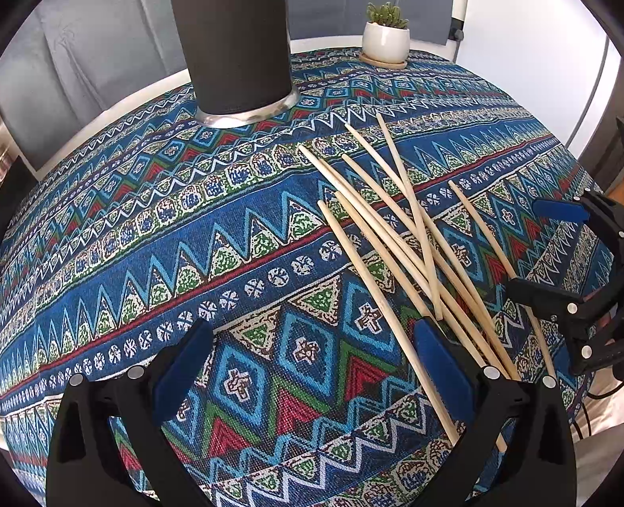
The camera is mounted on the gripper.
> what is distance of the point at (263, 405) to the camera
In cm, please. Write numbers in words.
ten centimetres
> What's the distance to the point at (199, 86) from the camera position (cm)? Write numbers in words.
eighteen centimetres
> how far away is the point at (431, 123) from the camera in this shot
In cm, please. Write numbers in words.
twenty-one centimetres
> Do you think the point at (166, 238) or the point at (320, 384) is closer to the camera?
the point at (320, 384)
